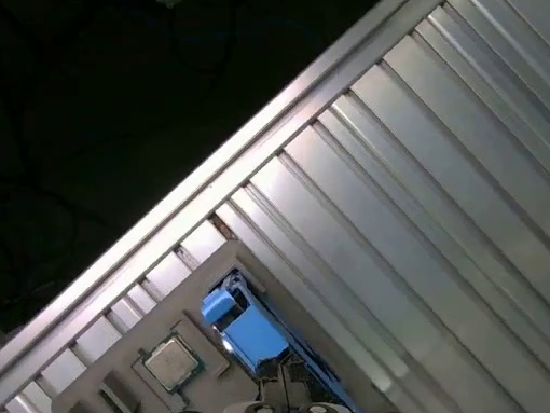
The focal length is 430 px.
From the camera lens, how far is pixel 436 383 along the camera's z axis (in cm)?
36.3

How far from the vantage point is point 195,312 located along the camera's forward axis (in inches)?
13.43

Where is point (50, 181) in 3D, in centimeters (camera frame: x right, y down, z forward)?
(-62.1, -6.9, 114.3)

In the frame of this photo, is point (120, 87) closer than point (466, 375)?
No

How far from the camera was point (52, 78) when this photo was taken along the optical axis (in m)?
1.15

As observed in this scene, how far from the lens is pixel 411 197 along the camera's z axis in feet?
1.22

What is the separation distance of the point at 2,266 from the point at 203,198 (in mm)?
1051

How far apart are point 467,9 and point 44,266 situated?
45.29 inches

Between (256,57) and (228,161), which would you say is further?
(256,57)

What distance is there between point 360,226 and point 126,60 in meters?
1.03

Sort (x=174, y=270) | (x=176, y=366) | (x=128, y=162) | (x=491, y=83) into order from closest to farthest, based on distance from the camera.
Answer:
1. (x=176, y=366)
2. (x=174, y=270)
3. (x=491, y=83)
4. (x=128, y=162)

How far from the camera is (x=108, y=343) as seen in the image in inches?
13.40

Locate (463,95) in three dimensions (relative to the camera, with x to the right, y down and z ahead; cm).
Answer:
(16.4, -9.7, 38.4)

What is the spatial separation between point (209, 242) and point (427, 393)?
225mm

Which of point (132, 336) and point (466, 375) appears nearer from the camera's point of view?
point (132, 336)

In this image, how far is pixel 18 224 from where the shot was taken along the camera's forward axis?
3.720 ft

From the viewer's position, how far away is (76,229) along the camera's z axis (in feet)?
3.75

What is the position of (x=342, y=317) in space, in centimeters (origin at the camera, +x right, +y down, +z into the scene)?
(5.7, 9.4, 36.0)

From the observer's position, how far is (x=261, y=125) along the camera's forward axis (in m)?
0.36

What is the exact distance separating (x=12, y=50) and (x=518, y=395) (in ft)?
4.43

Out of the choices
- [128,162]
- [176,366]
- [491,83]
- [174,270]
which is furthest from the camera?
[128,162]

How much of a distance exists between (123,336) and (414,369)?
0.24 m

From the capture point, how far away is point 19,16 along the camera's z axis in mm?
1146
